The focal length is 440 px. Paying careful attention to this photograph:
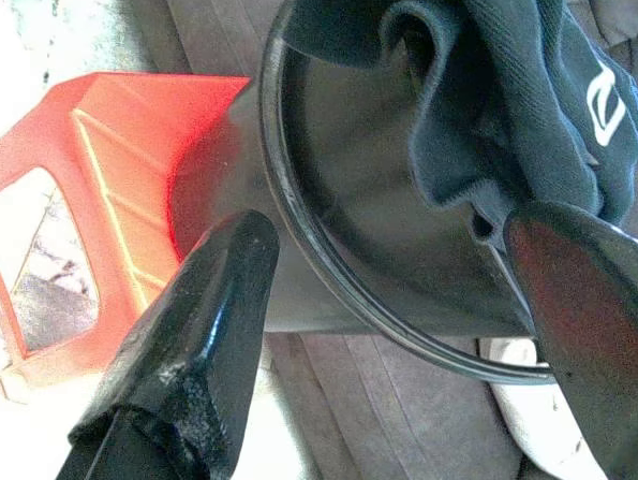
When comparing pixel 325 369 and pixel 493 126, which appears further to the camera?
pixel 325 369

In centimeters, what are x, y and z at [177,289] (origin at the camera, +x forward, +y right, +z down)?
(6.9, -2.3, 0.8)

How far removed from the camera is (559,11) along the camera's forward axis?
11.3cm

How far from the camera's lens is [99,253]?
336 millimetres

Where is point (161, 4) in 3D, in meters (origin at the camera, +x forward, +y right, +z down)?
(0.705, -0.261, -0.389)

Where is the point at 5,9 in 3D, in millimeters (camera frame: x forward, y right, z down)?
(721, -527, -388)

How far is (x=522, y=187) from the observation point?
0.466 feet

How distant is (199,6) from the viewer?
62.9 cm

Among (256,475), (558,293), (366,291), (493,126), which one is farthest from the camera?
(256,475)

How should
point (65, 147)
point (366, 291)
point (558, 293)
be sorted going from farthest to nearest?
1. point (65, 147)
2. point (366, 291)
3. point (558, 293)

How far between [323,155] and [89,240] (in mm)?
222

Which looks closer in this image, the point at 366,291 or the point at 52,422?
the point at 366,291

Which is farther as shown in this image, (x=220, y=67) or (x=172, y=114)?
(x=220, y=67)

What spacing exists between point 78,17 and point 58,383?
685 mm

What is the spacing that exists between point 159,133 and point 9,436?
52.2 cm

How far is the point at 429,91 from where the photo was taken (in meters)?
0.106

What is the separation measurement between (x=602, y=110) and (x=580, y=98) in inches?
1.32

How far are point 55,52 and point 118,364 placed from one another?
35.54 inches

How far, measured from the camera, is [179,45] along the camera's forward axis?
705 mm

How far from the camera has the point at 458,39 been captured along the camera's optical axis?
108 mm

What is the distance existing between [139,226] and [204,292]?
0.307m

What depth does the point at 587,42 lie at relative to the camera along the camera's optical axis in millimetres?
157

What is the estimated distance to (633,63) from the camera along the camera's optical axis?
845mm
